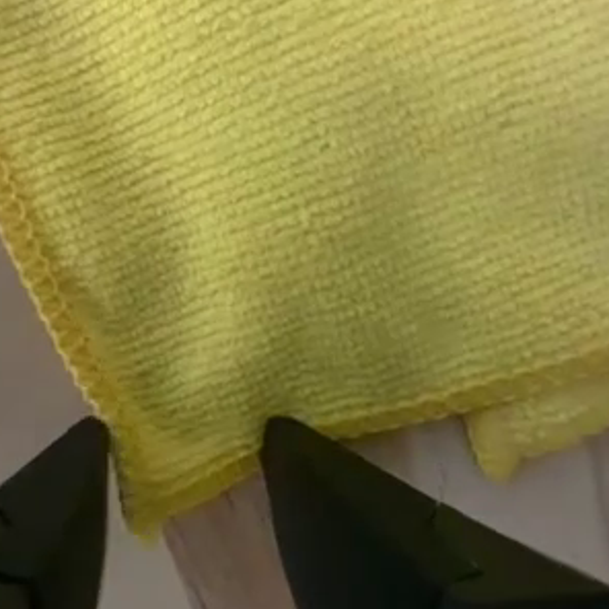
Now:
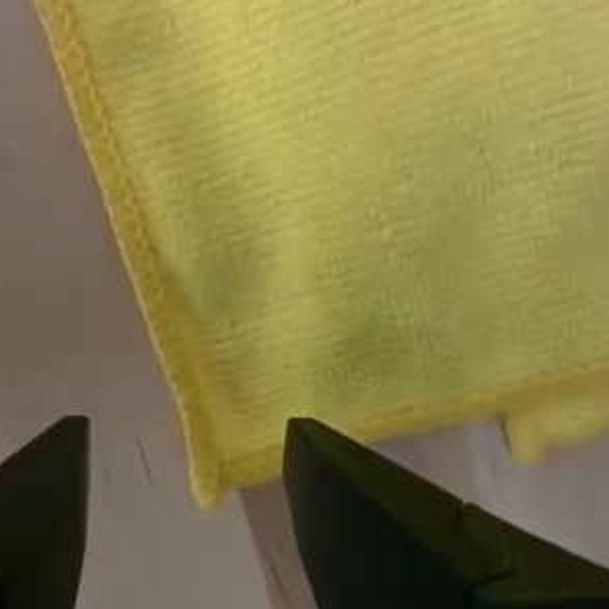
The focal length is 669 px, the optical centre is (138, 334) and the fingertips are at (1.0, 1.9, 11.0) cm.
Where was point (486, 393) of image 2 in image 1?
[441, 392]
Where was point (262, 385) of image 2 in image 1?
[187, 397]
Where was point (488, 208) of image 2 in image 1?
[420, 181]
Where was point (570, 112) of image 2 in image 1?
[505, 63]
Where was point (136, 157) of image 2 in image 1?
[17, 147]
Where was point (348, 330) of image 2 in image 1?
[275, 328]
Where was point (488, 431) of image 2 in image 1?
[446, 437]
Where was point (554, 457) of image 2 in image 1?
[527, 466]
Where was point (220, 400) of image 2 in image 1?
[144, 416]
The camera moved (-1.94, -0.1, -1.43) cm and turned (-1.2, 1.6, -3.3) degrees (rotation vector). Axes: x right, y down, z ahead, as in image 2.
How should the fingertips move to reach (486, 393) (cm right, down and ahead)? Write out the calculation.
Same point in image 1: (441, 392)
Lens distortion: small
With the camera's turn undone = (441, 392) rotated by (1.2, -1.6, 3.3) degrees = (415, 394)
Disparity in x = 415 - 486 = -71 px
Pixels from centre = 415 - 138 = 277 px
Depth = (focal length * move right - pixels from centre * move ahead) / disparity = (669 * (-1.94) - 277 * (-1.43)) / (-71) = (-1297.86 - (-396.11)) / (-71) = -901.75 / (-71) = 12.7 cm
Right of the camera = (x - centre x) * depth / focal length = (486 - 138) * 12.7 / 669 = 6.6 cm
Down from the camera = (y - centre y) * depth / focal length = (393 - 334) * 12.7 / 669 = 1.1 cm
From the fingertips = (right, down, depth) - fingertips = (6.6, 1.1, 12.7) - (1.0, 1.9, 11.0) = (5.6, -0.8, 1.7) cm
Would closing now pinch that exact spot? no
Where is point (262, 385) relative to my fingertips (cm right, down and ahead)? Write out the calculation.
Same point in image 1: (187, 397)
Lens distortion: small
With the camera's turn undone = (187, 397) rotated by (1.2, -1.6, 3.3) degrees = (165, 385)
Disparity in x = 165 - 262 = -97 px
Pixels from centre = 165 - 138 = 27 px
Depth = (focal length * move right - pixels from centre * move ahead) / disparity = (669 * (-1.94) - 27 * (-1.43)) / (-97) = (-1297.86 - (-38.61)) / (-97) = -1259.25 / (-97) = 13.0 cm
Right of the camera = (x - centre x) * depth / focal length = (262 - 138) * 13.0 / 669 = 2.4 cm
Down from the camera = (y - centre y) * depth / focal length = (385 - 334) * 13.0 / 669 = 1.0 cm
From the fingertips = (right, down, depth) - fingertips = (2.4, 1.0, 13.0) - (1.0, 1.9, 11.0) = (1.4, -0.9, 2.0) cm
Would closing now pinch that exact spot? no
